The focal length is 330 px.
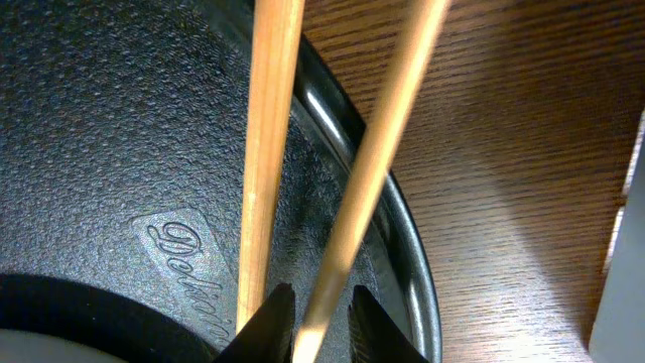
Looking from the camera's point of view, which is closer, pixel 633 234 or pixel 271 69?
pixel 271 69

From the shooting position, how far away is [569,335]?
0.120m

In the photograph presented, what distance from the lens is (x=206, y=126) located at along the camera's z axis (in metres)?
0.086

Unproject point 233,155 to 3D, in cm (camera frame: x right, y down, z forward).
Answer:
(-2.3, -0.7, 8.9)

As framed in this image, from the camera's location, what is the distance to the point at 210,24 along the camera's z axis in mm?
75

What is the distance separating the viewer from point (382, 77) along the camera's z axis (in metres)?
0.081

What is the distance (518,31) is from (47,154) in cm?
13.1

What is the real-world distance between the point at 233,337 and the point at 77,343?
2.60 inches

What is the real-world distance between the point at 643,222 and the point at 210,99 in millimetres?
128

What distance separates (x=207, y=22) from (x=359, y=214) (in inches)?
2.28

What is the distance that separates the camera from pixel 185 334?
0.127m

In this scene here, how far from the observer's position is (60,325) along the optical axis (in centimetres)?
12.8

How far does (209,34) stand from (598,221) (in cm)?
12.1

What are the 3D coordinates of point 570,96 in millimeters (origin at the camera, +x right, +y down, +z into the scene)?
(64, -21, 83)

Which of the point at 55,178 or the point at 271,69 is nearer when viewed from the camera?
the point at 271,69

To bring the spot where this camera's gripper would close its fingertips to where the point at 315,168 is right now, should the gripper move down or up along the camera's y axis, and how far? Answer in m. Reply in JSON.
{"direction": "up", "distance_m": 0.038}

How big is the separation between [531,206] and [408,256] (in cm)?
4.1

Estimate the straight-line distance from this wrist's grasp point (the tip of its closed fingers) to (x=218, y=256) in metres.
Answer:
0.036

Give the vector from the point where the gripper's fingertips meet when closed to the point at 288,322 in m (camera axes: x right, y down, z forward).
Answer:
(-0.007, 0.000, -0.015)

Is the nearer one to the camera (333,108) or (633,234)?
(333,108)

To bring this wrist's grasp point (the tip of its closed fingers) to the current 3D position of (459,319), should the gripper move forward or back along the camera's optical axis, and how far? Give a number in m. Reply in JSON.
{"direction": "forward", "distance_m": 0.026}

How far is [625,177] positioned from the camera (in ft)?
0.298

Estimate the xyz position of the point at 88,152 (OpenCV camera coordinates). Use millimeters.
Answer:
(-66, -8, 93)

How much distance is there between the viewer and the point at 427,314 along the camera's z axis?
0.323 feet

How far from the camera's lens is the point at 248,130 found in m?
0.080
